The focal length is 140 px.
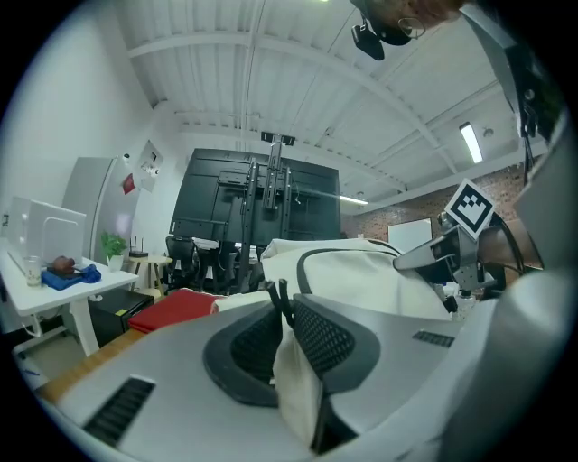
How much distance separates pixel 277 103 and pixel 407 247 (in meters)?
3.969

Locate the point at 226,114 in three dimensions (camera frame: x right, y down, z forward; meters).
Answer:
(-1.015, -1.857, 1.696)

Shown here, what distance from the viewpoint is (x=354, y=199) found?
386.8cm

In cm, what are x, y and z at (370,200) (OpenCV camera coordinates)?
(309.8, -107.1, 468.1)

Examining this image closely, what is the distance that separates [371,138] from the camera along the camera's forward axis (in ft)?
6.540

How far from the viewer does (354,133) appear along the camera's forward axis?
6.415 feet

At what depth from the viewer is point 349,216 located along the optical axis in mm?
5361

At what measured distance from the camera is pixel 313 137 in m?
2.217

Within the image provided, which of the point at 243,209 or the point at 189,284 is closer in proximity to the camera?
the point at 243,209

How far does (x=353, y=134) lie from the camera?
2.006 metres

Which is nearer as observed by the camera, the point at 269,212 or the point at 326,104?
the point at 269,212

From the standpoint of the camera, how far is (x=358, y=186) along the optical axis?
12.777 feet

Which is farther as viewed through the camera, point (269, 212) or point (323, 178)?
point (323, 178)

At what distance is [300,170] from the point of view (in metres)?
1.015

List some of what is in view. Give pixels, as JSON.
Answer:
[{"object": "bag", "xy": [361, 272]}]

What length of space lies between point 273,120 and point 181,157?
2.086 meters

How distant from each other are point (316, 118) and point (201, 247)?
2571 millimetres

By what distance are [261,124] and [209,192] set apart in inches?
74.59
